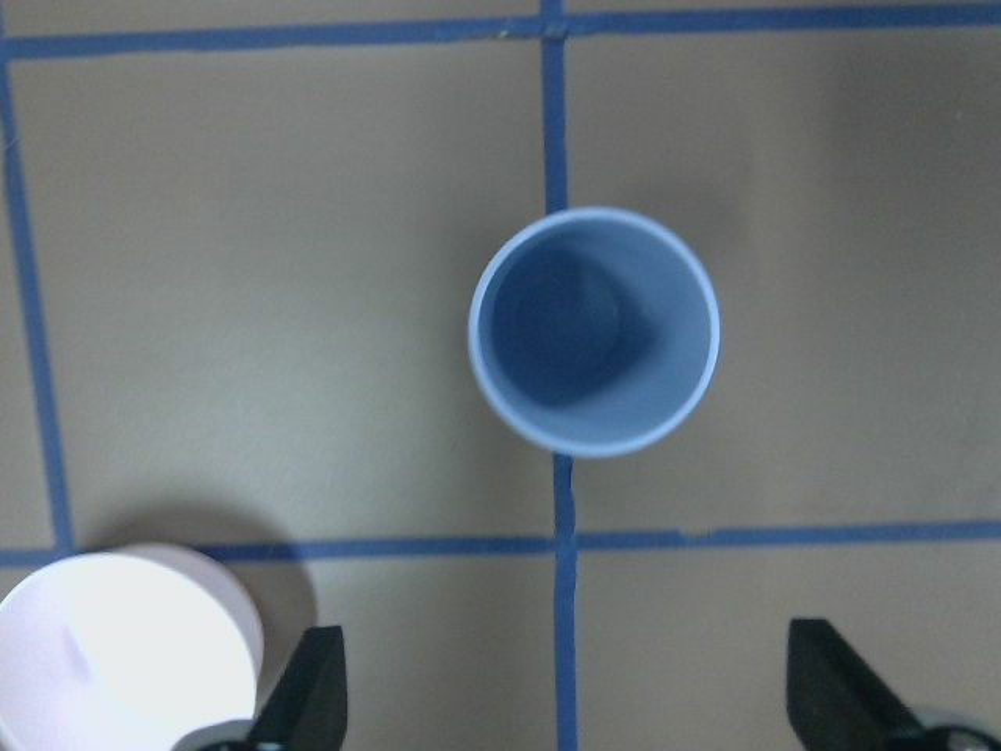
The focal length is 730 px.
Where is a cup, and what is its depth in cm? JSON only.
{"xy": [596, 312], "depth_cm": 33.3}
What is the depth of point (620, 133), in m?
0.32
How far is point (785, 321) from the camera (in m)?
0.34
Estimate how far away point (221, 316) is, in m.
0.34
